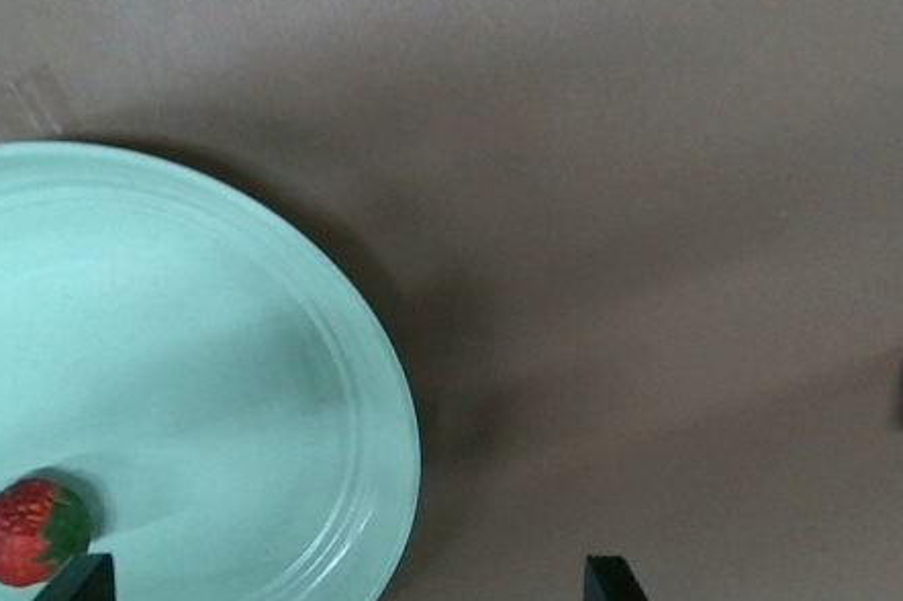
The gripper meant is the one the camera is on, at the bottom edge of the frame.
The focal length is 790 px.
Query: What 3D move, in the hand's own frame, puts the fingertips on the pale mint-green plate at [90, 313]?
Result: Left: 8.5 centimeters, up: 4.3 centimeters and forward: 8.0 centimeters.
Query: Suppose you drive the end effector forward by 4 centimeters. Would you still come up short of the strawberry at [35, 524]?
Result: Yep.
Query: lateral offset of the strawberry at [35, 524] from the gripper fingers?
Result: Left: 10.0 centimeters.
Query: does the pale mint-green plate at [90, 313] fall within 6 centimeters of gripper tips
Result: Nope.
